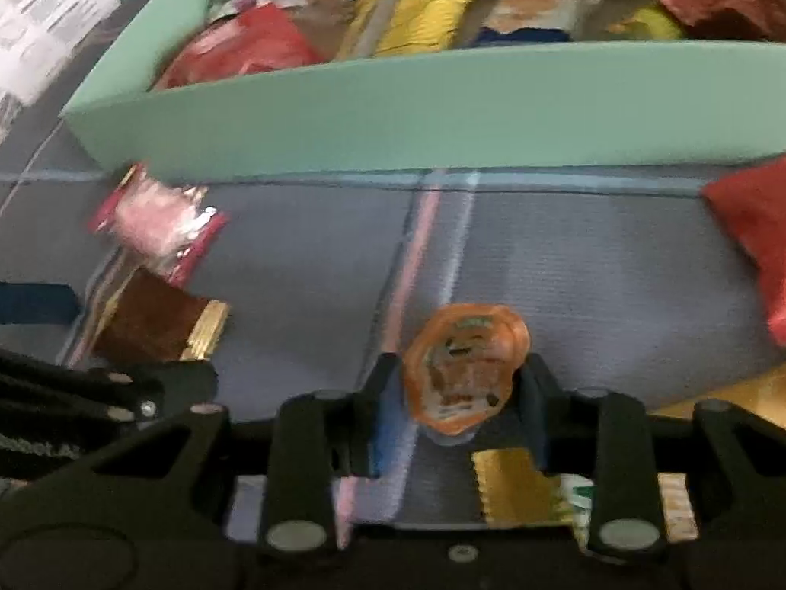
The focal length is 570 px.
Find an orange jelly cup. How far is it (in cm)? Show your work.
Pixel: (465, 370)
Edge pixels: (419, 424), (509, 307)
Apparent size = √((509 - 419)² + (424 - 307)²) = 148 px
Physical size ≈ 4.0 cm
Distance from the camera = focal length · physical size / apparent size = 570 · 4.0 / 148 = 15.4 cm
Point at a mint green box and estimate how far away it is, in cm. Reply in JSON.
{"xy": [477, 104], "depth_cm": 19.7}
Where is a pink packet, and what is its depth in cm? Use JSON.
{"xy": [160, 217], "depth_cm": 22.7}
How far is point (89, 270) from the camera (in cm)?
24.0
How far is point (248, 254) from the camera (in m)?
0.224
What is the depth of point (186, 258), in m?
0.226
